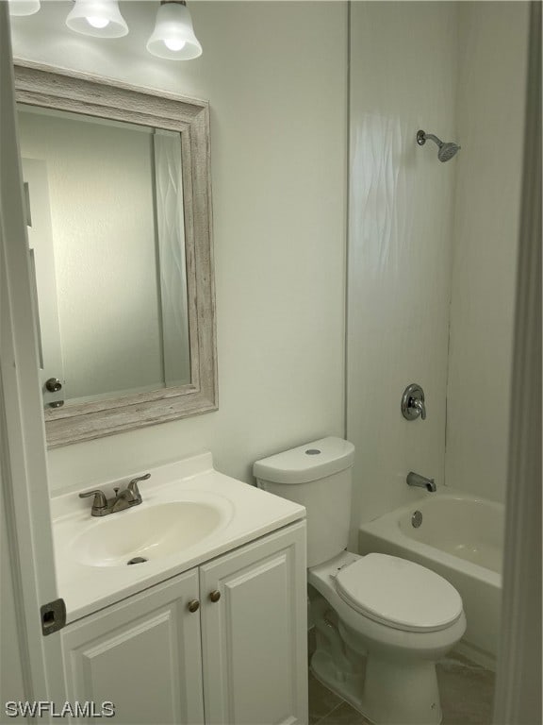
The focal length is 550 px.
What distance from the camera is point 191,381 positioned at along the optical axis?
5.92 ft

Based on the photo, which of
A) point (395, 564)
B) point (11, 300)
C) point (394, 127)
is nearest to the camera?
point (11, 300)

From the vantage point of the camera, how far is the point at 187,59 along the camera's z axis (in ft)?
5.26

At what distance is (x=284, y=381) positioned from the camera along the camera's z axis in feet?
6.78

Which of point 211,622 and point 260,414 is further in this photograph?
point 260,414

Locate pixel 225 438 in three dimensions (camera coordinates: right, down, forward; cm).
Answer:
(-16, 27, 192)

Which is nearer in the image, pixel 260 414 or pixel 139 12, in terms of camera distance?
pixel 139 12

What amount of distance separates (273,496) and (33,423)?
3.41ft

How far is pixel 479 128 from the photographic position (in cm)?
54

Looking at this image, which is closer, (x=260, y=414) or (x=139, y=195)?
(x=139, y=195)

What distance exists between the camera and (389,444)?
1.35 metres

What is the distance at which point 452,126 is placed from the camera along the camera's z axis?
596 mm

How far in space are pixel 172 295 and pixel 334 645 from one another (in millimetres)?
1420

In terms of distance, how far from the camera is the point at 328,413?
223cm

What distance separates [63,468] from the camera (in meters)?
1.54

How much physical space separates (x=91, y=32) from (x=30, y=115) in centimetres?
28

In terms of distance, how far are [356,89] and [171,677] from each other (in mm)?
1996

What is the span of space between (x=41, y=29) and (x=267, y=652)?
5.83ft

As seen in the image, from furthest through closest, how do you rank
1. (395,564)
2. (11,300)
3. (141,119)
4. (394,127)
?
(395,564)
(141,119)
(394,127)
(11,300)

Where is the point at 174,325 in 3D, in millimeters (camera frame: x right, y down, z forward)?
(-309, -119, 1755)

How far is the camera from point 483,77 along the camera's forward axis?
527 millimetres

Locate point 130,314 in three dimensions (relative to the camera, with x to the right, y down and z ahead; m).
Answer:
(-0.43, -0.14, 1.66)

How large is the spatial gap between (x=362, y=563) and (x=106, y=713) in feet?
3.26
